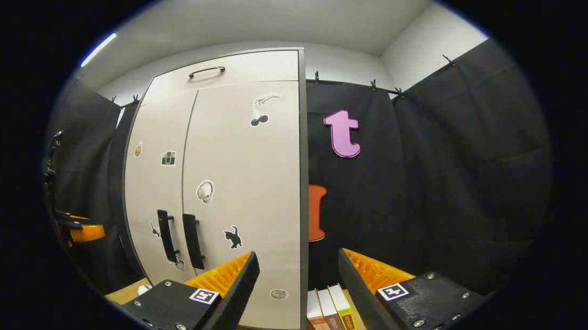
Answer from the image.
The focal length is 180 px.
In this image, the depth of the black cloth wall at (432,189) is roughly 655 millimeters.
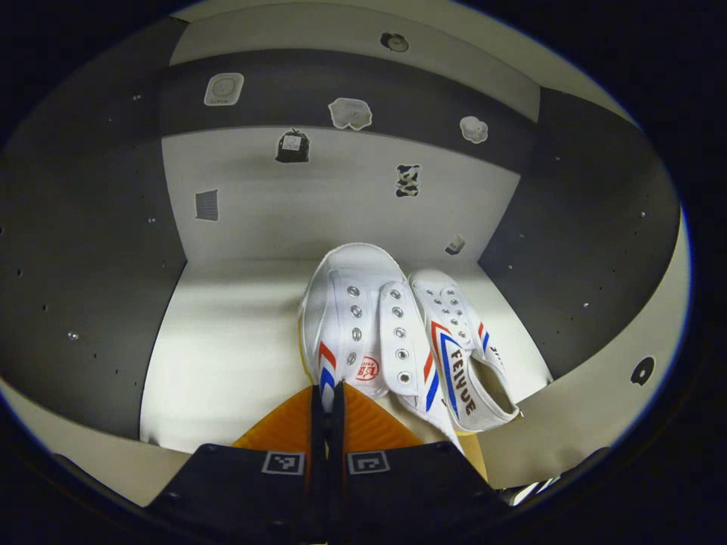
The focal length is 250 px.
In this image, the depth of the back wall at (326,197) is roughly 278 millimeters.
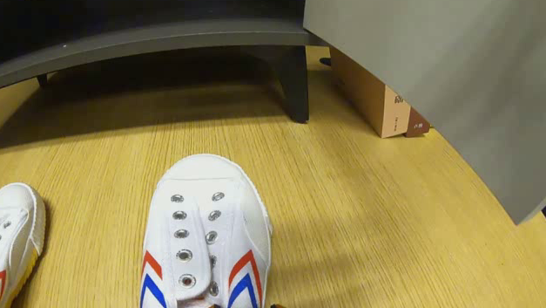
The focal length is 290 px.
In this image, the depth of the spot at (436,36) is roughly 97 millimeters.
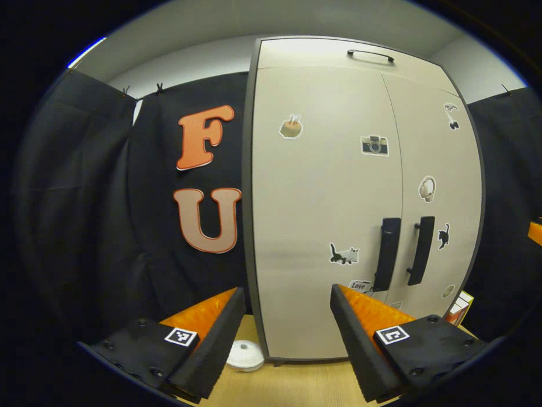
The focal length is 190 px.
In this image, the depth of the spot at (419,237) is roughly 246 millimeters.
